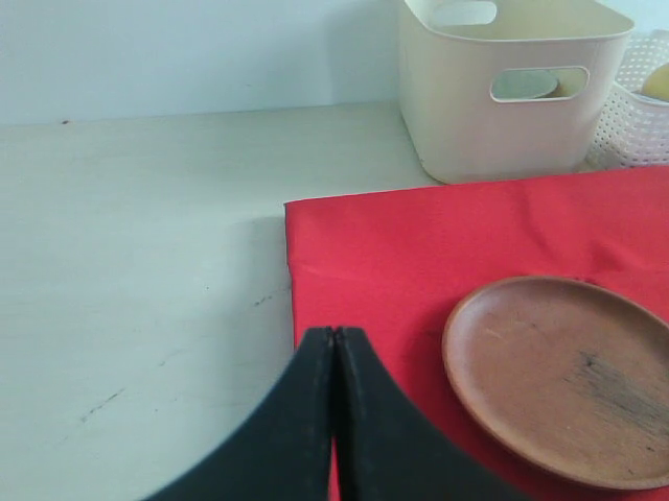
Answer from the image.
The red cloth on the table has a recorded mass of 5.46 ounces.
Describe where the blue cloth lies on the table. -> The cloth is red, not blue; it's on the right side
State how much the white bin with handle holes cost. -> Can't tell from the photo
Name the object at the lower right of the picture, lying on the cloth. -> A brown round plate
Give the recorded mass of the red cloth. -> 5.46 ounces
What's the depth of the plate at (x=564, y=377) in this frame, in centimeters? Leave out the unit. -> 29.3
Tell me how far into the scene the spot at (x=464, y=224) sits, measured from the camera. I need it in centimeters. Leave out the unit. -> 41.4
